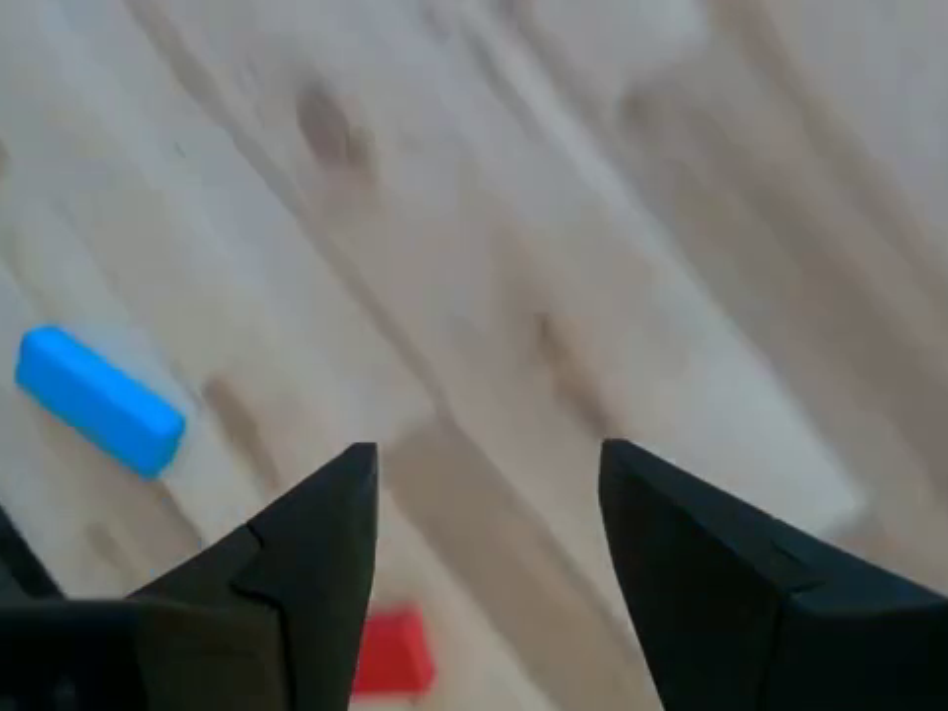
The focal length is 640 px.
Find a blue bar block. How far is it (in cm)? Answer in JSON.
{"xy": [99, 401], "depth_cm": 26.1}
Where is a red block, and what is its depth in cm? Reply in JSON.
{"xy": [394, 662], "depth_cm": 24.4}
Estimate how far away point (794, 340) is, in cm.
19.2
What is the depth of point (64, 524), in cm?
30.2
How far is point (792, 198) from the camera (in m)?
0.18
